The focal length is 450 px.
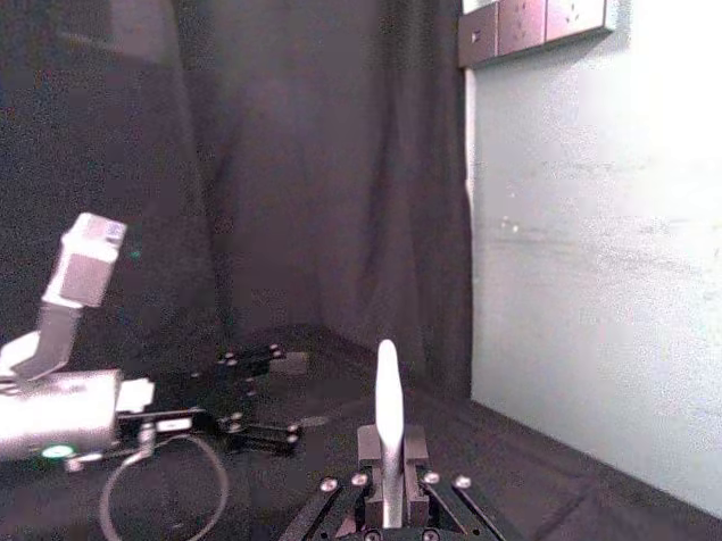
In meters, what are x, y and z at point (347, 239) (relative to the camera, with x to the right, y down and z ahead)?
(-0.027, -0.062, 0.884)

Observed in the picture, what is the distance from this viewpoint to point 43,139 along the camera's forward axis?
0.63 meters

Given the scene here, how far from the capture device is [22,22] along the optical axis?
0.60 metres

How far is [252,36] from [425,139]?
354 mm

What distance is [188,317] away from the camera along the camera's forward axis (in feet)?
2.61

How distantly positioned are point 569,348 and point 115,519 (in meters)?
0.70

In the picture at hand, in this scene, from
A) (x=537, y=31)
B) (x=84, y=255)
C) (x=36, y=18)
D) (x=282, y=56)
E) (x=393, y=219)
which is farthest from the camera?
(x=393, y=219)

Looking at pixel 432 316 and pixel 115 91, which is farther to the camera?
pixel 432 316

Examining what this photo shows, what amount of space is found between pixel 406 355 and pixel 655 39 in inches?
26.60

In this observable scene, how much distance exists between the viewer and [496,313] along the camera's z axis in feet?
2.94

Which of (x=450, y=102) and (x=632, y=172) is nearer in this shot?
(x=632, y=172)

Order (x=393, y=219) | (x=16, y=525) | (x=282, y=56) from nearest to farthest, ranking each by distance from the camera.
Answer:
(x=16, y=525) → (x=282, y=56) → (x=393, y=219)

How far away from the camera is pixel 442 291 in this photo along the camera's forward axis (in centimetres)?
90.8

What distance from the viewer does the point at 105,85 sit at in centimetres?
65.4

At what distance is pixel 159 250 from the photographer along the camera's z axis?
74.2 centimetres

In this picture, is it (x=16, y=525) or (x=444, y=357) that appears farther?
(x=444, y=357)

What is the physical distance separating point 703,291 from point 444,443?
1.414 feet

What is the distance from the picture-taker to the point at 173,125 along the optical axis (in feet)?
2.32

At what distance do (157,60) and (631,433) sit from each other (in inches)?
37.31

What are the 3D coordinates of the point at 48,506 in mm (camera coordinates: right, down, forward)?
(-287, 217, 407)

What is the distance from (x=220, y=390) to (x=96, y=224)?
0.533ft

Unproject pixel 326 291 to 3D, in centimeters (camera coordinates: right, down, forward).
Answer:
(-6.9, 4.2, 90.3)

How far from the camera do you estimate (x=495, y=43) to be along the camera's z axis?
2.497 ft
